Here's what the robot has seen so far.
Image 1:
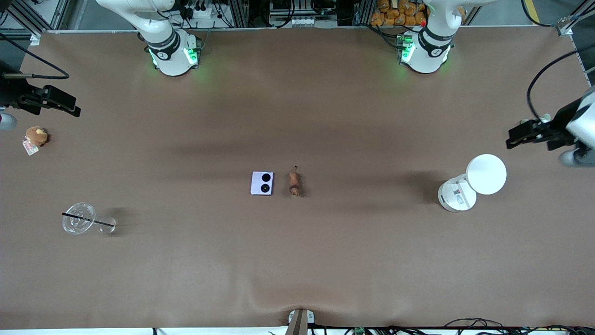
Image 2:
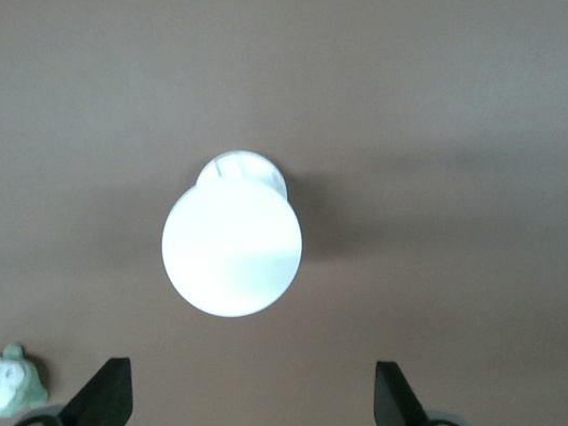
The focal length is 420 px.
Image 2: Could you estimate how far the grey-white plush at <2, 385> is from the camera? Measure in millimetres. 545
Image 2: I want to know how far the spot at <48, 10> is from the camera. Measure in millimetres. 507
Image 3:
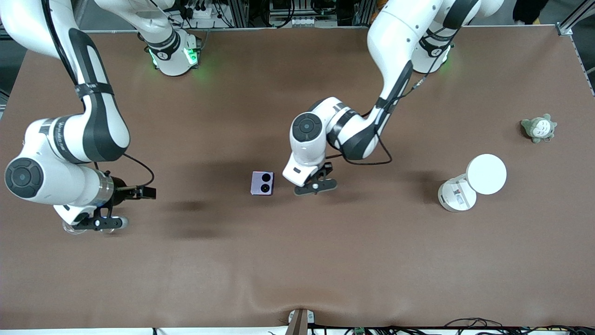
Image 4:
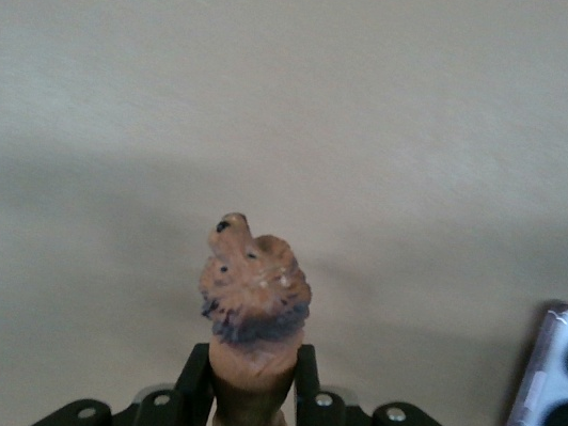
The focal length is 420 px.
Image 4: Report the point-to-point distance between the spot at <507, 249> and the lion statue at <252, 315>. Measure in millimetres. 172
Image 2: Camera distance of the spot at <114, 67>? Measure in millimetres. 521
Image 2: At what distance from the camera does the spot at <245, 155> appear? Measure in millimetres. 511
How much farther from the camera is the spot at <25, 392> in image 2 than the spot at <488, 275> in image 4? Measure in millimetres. 340
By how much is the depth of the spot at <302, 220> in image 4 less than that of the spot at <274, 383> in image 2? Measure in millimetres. 384
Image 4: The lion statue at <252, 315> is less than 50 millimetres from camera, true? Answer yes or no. No
